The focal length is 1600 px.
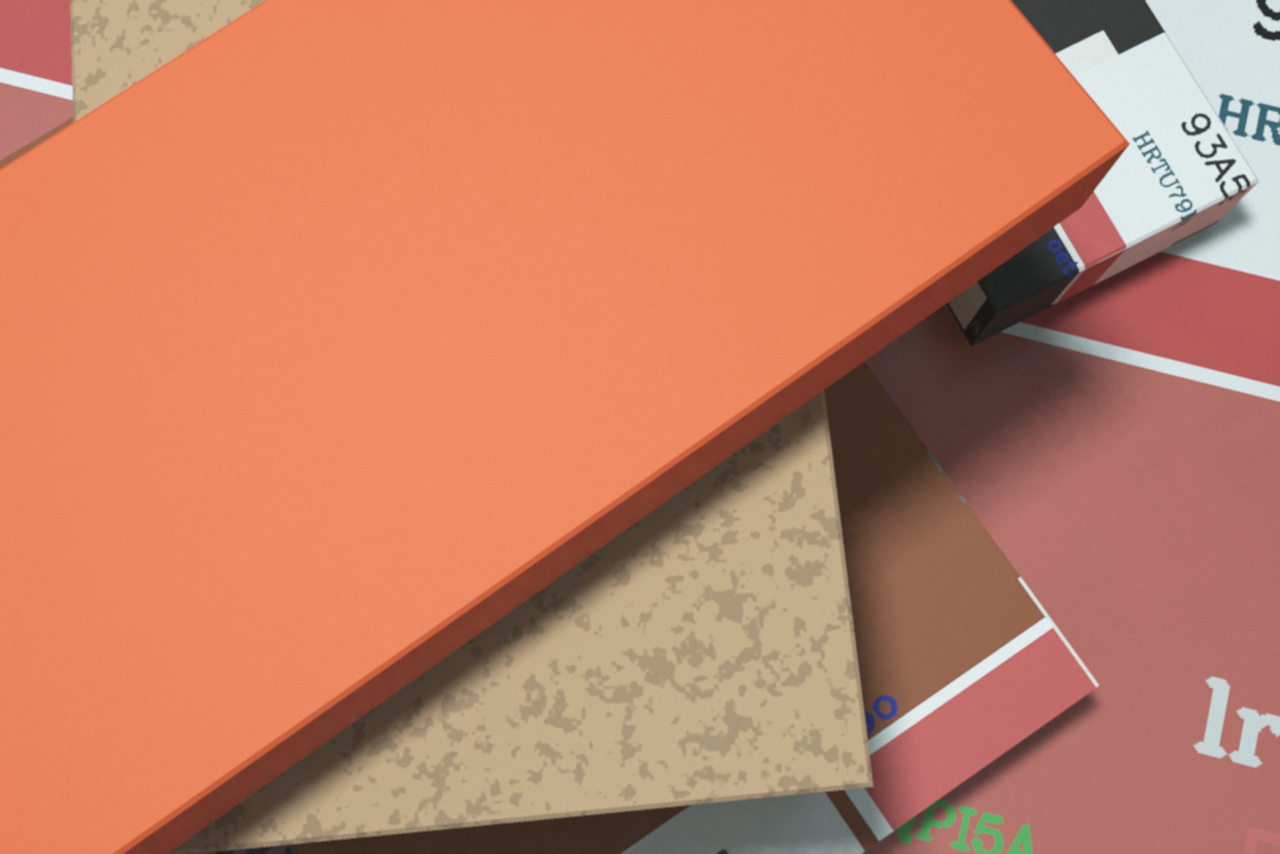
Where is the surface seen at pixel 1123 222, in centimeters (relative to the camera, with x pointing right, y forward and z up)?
(11.2, 37.0, 4.7)

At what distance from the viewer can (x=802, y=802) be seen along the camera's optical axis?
0.348m

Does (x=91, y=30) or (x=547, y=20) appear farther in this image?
(x=91, y=30)

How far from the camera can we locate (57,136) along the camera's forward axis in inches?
10.16

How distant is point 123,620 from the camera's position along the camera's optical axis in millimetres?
241

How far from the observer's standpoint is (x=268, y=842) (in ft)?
0.869

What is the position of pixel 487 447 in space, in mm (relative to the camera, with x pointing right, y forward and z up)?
(-24, 247, -3)

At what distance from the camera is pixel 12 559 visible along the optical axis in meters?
0.243

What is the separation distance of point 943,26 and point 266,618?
0.471 ft

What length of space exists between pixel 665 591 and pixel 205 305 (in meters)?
0.090

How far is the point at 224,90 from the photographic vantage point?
0.260 meters

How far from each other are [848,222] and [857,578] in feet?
0.409

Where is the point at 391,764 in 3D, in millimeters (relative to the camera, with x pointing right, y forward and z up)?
(-42, 267, -57)

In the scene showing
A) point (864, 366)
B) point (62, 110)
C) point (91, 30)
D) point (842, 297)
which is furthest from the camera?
point (62, 110)

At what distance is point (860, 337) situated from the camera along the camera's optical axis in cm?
25.5

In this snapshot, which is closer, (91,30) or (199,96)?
(199,96)

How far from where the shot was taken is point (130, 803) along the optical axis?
236 millimetres

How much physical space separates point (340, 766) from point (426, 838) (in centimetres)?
8.6

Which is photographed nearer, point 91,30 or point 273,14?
point 273,14

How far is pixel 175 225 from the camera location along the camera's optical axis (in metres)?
0.255

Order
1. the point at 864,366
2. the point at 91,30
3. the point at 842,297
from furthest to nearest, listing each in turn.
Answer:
the point at 864,366, the point at 91,30, the point at 842,297

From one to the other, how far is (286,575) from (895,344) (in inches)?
7.73

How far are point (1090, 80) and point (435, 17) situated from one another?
18.2cm
